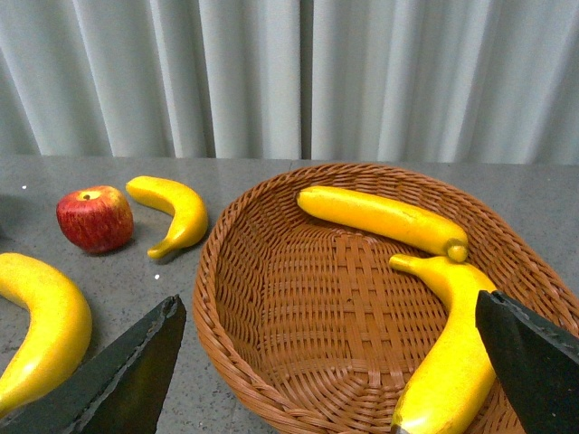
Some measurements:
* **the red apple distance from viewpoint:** 360 millimeters
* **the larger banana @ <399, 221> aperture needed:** 38 millimeters
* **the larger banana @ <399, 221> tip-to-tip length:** 175 millimeters
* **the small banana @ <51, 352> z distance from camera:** 237 millimeters
